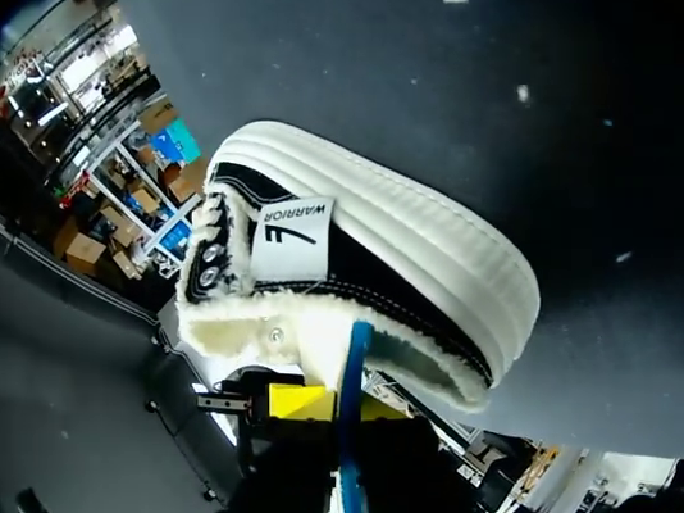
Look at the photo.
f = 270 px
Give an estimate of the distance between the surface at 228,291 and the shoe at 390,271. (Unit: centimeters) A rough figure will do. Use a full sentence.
The distance from the surface at 228,291 to the shoe at 390,271 is 7 cm.

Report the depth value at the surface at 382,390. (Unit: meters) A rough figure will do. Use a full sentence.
The camera is separated from the surface at 382,390 by 1.35 m.

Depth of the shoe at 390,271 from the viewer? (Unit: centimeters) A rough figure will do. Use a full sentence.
Looking through the camera, the shoe at 390,271 is about 10 cm away.

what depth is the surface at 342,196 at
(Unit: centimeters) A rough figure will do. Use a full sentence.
The camera sees the surface at 342,196 at a depth of 12 cm.

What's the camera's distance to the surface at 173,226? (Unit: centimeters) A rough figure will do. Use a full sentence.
From where the picture was taken, the surface at 173,226 is about 265 cm away.

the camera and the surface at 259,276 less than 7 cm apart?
nope

